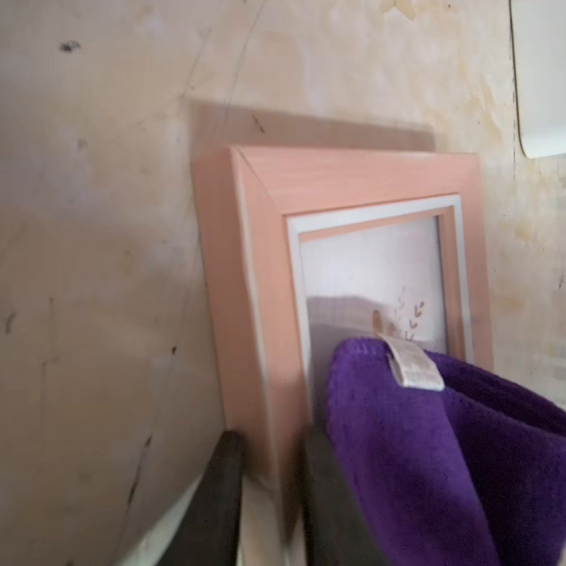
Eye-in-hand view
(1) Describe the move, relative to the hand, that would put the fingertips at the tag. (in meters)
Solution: It needs 0.049 m to the right, 0.002 m up and 0.024 m forward.
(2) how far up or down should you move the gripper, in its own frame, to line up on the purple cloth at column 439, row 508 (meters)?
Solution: The purple cloth is 0.022 m down.
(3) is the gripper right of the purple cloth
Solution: no
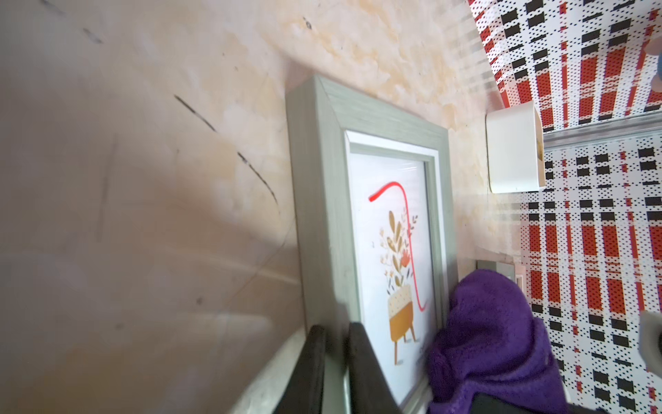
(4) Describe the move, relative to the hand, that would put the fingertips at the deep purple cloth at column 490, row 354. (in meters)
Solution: It needs 0.099 m to the right, 0.055 m down and 0.026 m forward.
